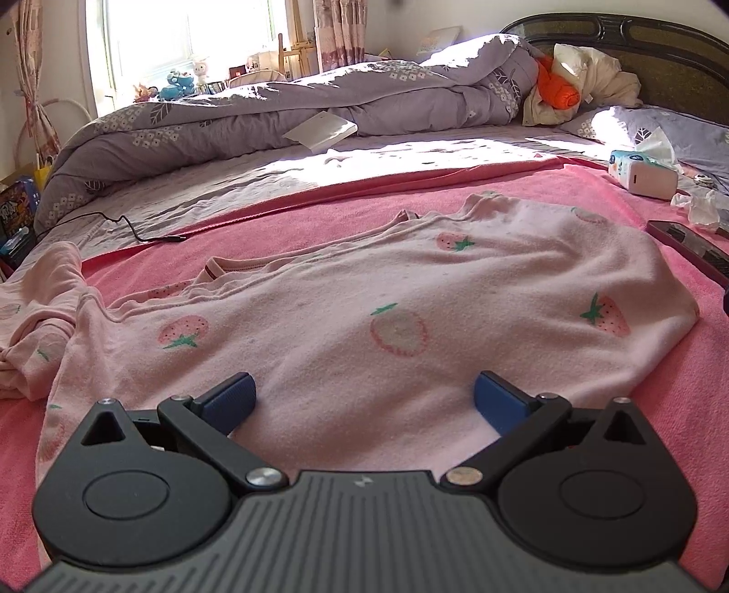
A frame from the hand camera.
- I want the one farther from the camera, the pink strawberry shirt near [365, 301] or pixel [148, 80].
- pixel [148, 80]
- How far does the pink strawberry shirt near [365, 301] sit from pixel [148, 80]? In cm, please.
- 321.0 centimeters
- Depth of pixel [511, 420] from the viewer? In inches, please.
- 4.1 inches
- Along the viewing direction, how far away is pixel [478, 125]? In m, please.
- 0.947 meters
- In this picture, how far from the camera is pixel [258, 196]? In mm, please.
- 484 millimeters
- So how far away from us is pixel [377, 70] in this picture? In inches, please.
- 33.8 inches
